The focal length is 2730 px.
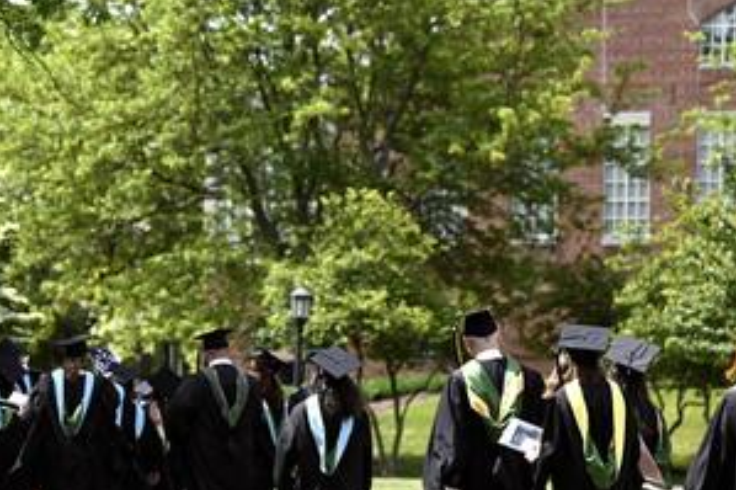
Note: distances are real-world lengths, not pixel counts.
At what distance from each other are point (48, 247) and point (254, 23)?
5.75 m

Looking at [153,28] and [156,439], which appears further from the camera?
[153,28]

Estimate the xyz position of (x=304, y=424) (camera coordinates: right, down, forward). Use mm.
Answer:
(-396, 1112, 16893)

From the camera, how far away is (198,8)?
4886 centimetres

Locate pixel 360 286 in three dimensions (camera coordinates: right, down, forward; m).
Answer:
(-0.13, 0.74, 48.60)

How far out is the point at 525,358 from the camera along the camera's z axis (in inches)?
2578

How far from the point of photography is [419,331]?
4813cm

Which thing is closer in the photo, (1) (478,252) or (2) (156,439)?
(2) (156,439)

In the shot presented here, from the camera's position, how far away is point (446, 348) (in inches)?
2003

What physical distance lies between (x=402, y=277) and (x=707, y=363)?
18.4 ft

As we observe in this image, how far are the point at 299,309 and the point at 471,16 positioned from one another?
14529mm

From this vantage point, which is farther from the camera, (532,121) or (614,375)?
(532,121)

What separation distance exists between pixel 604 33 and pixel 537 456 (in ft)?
133

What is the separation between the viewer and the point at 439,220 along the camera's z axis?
53.3 metres

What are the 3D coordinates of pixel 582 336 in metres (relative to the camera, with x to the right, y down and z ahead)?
(1.10, 0.47, 14.04)

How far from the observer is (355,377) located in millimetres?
17454

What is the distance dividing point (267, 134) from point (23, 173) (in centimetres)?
468

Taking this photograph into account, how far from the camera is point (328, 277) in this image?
4825cm

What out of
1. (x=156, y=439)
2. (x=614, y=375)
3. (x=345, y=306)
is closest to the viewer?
(x=614, y=375)

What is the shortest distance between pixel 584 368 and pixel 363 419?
9.98ft

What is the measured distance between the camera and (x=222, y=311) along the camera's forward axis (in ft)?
167

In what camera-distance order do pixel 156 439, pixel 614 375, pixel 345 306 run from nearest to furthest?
1. pixel 614 375
2. pixel 156 439
3. pixel 345 306

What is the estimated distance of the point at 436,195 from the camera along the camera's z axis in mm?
52808
